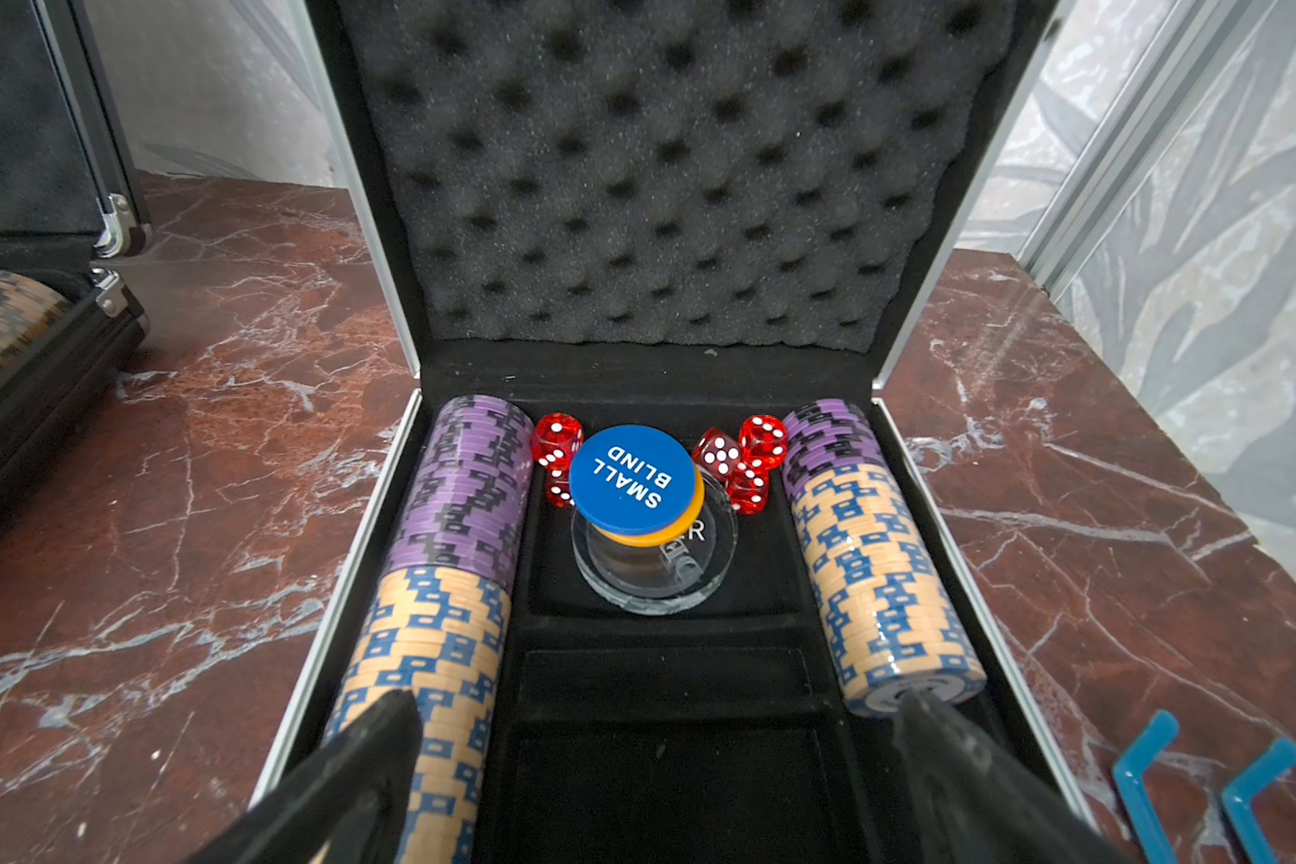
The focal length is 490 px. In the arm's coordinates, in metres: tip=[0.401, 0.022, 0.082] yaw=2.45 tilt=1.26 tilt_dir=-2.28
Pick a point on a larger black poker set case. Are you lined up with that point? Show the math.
Larger black poker set case: pixel (662, 190)
Spot straight below the gripper: (639, 791)
Gap right in the picture ≈ -0.002 m
Gap up in the picture ≈ 0.146 m
Picture right, in the arm's axes = (cos(yaw), sin(yaw)) = (cos(2.45), sin(2.45)) = (-0.770, 0.638)
Picture up, in the arm's axes = (-sin(yaw), cos(yaw)) = (-0.638, -0.770)
Move = gap right · picture right + gap up · picture up = -0.002 · (-0.770, 0.638) + 0.146 · (-0.638, -0.770) = (-0.092, -0.114) m
Target = tip + move = (0.401, 0.022) + (-0.092, -0.114) = (0.309, -0.092) m
Length of the move = √((-0.092)² + (-0.114)²) = 0.146 m
Lined up (within 0.02 m)? 0.146 ≥ 0.02, so no
